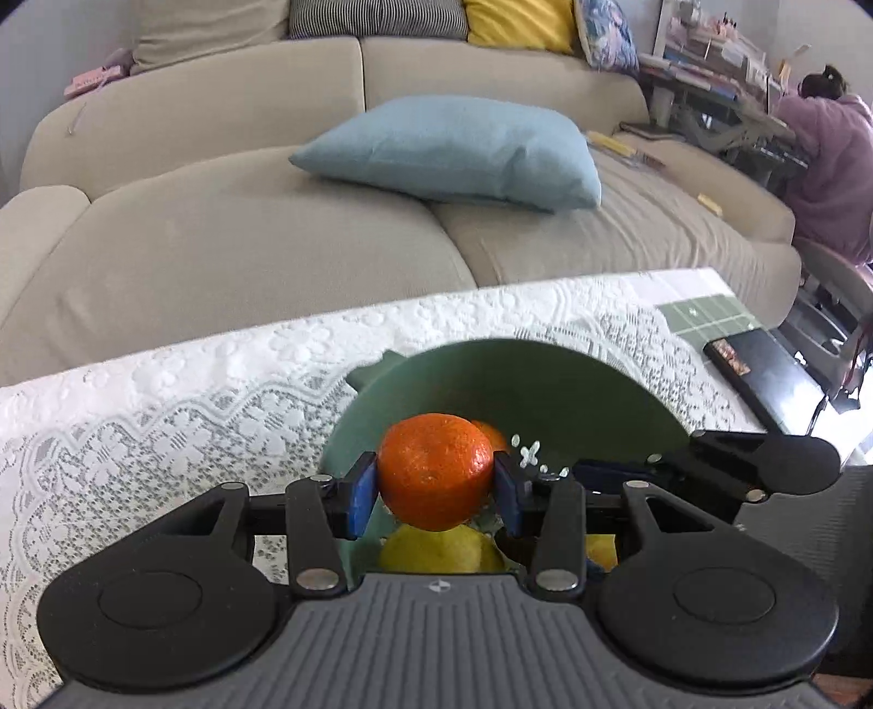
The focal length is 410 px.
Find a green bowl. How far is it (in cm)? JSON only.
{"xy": [550, 395], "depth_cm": 25.1}
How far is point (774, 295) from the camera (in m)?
0.750
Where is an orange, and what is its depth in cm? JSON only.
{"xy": [435, 461], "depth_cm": 13.2}
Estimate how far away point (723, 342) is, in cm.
37.6
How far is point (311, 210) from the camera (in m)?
0.511
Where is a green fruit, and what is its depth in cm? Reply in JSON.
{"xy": [462, 550], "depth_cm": 16.7}
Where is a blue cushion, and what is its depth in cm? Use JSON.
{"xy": [441, 149], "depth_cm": 50.5}
